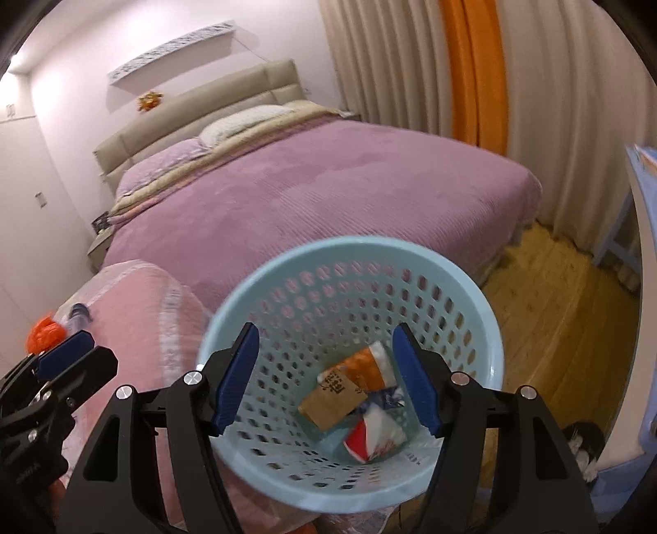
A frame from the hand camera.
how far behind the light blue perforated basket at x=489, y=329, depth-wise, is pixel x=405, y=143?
The depth of pixel x=405, y=143 minus the depth of the light blue perforated basket at x=489, y=329 comes out to 80.1 centimetres.
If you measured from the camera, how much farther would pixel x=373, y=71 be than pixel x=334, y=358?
Along the viewing axis, pixel x=373, y=71 lies beyond pixel x=334, y=358 by 118.9 centimetres.
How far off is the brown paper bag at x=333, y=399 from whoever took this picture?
The photo places the brown paper bag at x=333, y=399 at a depth of 32.8 centimetres.
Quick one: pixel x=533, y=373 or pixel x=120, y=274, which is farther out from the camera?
Comparing pixel x=120, y=274 with pixel x=533, y=373, the object at greater depth is pixel x=533, y=373.
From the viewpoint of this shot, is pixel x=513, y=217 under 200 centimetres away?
Yes
